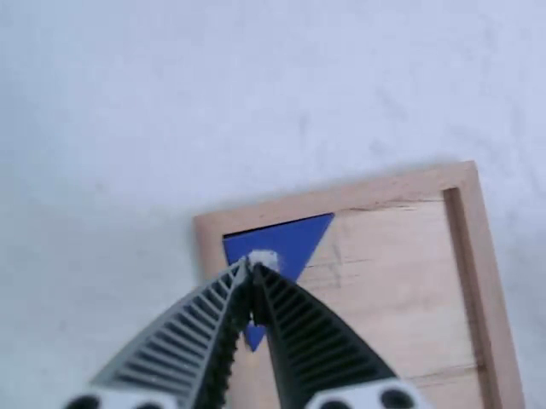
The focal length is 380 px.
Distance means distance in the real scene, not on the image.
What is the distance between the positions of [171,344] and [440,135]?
0.452ft

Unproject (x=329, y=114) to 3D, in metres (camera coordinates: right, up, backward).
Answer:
(0.024, 0.040, -0.166)

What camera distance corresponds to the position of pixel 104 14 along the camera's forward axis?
165 mm

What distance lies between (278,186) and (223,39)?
0.067 m

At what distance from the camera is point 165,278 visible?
6.62 inches

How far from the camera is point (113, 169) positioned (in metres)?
0.167

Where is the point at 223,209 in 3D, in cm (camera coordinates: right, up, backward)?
(-2.1, -0.1, -16.6)

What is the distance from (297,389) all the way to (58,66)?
0.533ft

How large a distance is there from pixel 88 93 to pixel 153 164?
0.135 ft

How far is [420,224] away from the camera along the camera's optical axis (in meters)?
0.168

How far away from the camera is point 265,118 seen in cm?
16.7

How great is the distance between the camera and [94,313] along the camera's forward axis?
0.169m

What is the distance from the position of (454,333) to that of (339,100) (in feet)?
0.370

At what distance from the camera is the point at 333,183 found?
165 mm

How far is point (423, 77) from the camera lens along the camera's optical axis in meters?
0.166

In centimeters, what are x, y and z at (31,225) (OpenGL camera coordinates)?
(-10.5, -0.8, -16.8)

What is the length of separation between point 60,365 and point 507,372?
19.4 centimetres

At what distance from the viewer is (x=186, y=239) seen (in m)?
0.167
